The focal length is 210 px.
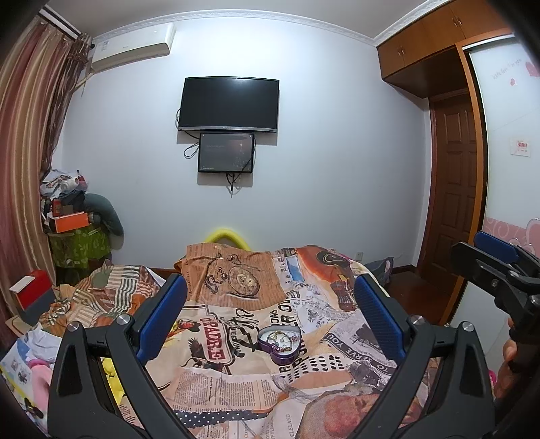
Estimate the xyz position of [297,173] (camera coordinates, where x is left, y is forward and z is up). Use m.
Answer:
(-0.208, 1.591, 0.344)

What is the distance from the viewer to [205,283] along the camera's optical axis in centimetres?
66.6

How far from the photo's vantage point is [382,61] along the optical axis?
144.3cm

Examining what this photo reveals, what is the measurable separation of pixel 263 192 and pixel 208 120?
0.688 m

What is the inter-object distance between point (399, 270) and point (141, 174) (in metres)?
2.741

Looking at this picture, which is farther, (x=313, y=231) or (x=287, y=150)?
(x=313, y=231)

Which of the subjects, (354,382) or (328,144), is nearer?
(354,382)

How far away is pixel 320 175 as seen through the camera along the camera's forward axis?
1624 mm

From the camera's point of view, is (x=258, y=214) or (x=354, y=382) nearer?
(x=354, y=382)

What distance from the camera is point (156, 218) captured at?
57.73 inches

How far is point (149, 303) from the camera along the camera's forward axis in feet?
0.243

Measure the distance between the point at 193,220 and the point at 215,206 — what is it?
0.682 ft

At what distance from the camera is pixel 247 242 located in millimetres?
1630

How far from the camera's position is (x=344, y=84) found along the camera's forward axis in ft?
4.926

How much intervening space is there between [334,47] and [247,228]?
1.891 metres

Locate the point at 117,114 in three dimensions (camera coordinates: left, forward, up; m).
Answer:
(1.290, 1.236, 0.871)

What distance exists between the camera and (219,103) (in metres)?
1.320
